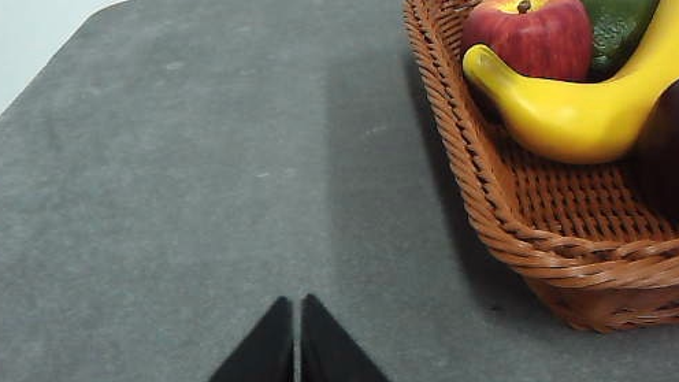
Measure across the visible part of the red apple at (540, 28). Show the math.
Physical size ≈ 6.6 cm
Opposite edges: (465, 20), (591, 35)
Apparent size = √((591 - 465)² + (35 - 20)²) = 127 px
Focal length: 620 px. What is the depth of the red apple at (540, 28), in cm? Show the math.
Distance = focal length · physical size / apparent size = 620 · 6.6 / 127 = 32.2 cm
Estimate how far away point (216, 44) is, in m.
0.57
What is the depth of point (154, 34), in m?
0.62
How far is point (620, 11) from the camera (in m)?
0.35
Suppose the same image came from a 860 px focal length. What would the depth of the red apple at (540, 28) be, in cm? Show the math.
Distance = focal length · physical size / apparent size = 860 · 6.6 / 127 = 44.7 cm
